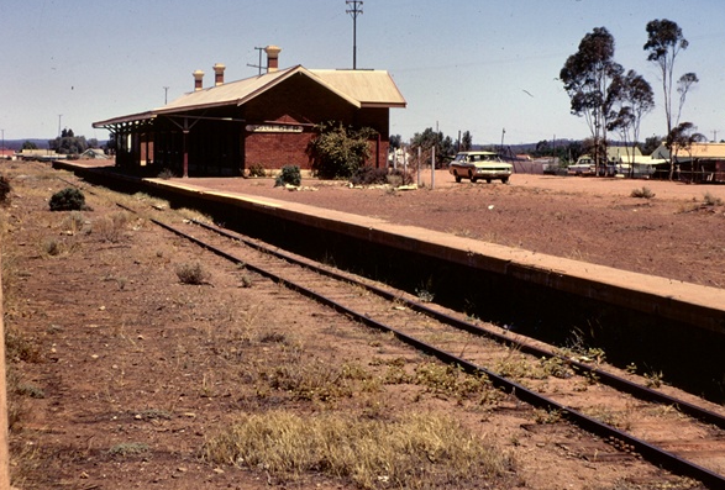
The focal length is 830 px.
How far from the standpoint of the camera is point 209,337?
9.04m

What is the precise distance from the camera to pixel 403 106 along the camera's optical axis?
40373 mm

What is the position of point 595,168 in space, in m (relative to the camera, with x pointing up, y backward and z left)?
(5.87, -64.00, -17.86)

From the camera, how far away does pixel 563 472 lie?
5.37 meters

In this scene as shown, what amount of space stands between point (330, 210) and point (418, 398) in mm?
13590

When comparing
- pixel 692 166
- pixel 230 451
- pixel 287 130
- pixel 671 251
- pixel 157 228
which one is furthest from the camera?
pixel 692 166

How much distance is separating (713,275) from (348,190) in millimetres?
21720

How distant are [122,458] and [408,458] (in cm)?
181

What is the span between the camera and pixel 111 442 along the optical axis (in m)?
5.66

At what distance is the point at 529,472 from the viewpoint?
5302mm

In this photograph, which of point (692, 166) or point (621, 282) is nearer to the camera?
point (621, 282)

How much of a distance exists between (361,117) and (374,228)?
27082 mm

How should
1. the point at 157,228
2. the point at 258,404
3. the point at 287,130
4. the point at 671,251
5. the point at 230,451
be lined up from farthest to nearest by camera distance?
the point at 287,130, the point at 157,228, the point at 671,251, the point at 258,404, the point at 230,451

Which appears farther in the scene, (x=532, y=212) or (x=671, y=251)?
(x=532, y=212)

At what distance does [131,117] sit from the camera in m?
43.3

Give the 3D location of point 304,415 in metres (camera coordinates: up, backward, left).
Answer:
(-1.29, -6.35, 0.44)

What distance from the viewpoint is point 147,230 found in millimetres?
20975

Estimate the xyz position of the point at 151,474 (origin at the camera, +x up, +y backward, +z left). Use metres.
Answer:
(-1.39, -5.07, 1.28)

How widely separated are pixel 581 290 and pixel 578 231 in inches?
373

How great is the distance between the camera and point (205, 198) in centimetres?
2581

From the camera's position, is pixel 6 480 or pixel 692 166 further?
pixel 692 166

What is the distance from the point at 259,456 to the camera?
5.33 m

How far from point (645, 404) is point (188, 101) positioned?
47.2 metres
